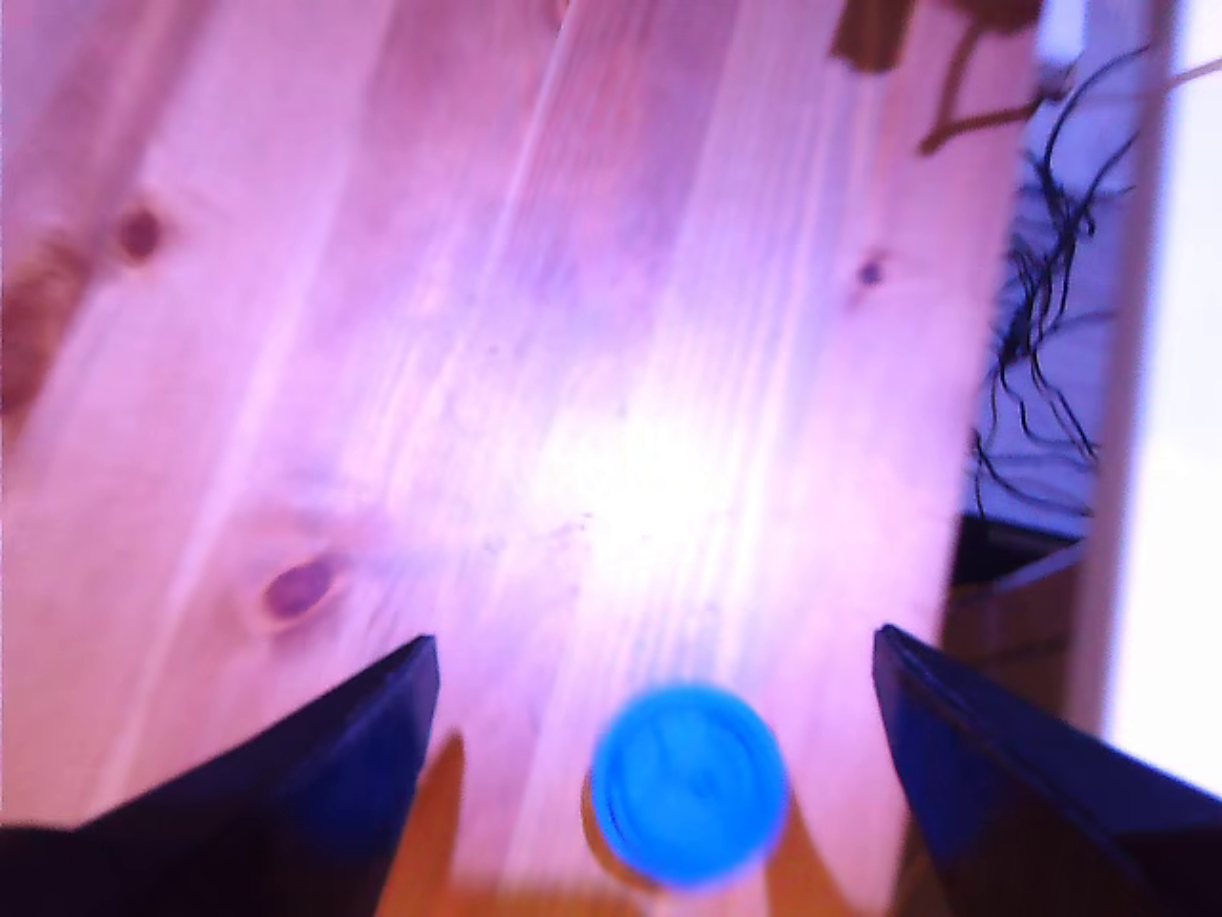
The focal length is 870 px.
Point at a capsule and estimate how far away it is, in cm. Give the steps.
Position in the image: (688, 784)
Endpoints: (595, 811), (782, 755)
Span in the image = √((782 − 595)² + (811 − 755)²) = 195 px
Actual span ≈ 3.6 cm
Depth = focal length × actual span ÷ span in the image = 870 × 3.6 ÷ 195 = 16.1 cm
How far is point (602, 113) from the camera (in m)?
0.237
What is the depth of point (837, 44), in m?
0.246
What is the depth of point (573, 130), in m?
0.235
